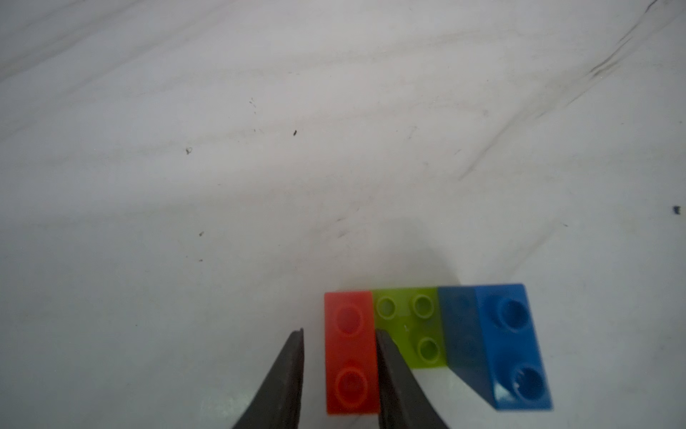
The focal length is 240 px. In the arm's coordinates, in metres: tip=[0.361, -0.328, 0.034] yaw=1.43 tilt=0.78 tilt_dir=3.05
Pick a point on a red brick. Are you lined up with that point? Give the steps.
Red brick: pixel (348, 353)
Spot straight below the gripper: (340, 345)
Offset right in the image ≈ 0.005 m
Offset up in the image ≈ 0.004 m
Image right, in the arm's axes = (cos(yaw), sin(yaw)) = (cos(1.43), sin(1.43)) = (0.140, 0.990)
Image up, in the arm's axes = (-sin(yaw), cos(yaw)) = (-0.990, 0.140)
Move = offset right × image right + offset up × image up = 0.005 × (0.140, 0.990) + 0.004 × (-0.990, 0.140) = (-0.003, 0.006) m
New position = tip + move = (0.361, -0.328) + (-0.003, 0.006) = (0.358, -0.322) m
Length of the move = √((-0.003)² + 0.006²) = 0.007 m
Lined up (within 0.02 m)? 0.007 < 0.02, so yes
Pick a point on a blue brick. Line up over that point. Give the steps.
Blue brick: pixel (508, 345)
Spot straight below the gripper: (340, 345)
Offset right in the image ≈ 0.050 m
Offset up in the image ≈ 0.005 m
Image right, in the arm's axes = (cos(yaw), sin(yaw)) = (cos(1.43), sin(1.43)) = (0.140, 0.990)
Image up, in the arm's axes = (-sin(yaw), cos(yaw)) = (-0.990, 0.140)
Move = offset right × image right + offset up × image up = 0.050 × (0.140, 0.990) + 0.005 × (-0.990, 0.140) = (0.002, 0.050) m
New position = tip + move = (0.361, -0.328) + (0.002, 0.050) = (0.363, -0.278) m
Length of the move = √(0.002² + 0.050²) = 0.050 m
Lined up already (within 0.02 m)? 0.050 ≥ 0.02, so no
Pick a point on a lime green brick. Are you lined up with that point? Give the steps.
Lime green brick: pixel (408, 326)
Spot straight below the gripper: (340, 345)
Offset right in the image ≈ 0.029 m
Offset up in the image ≈ 0.006 m
Image right, in the arm's axes = (cos(yaw), sin(yaw)) = (cos(1.43), sin(1.43)) = (0.140, 0.990)
Image up, in the arm's axes = (-sin(yaw), cos(yaw)) = (-0.990, 0.140)
Move = offset right × image right + offset up × image up = 0.029 × (0.140, 0.990) + 0.006 × (-0.990, 0.140) = (-0.002, 0.030) m
New position = tip + move = (0.361, -0.328) + (-0.002, 0.030) = (0.359, -0.298) m
Length of the move = √((-0.002)² + 0.030²) = 0.030 m
Lined up (within 0.02 m)? 0.030 ≥ 0.02, so no
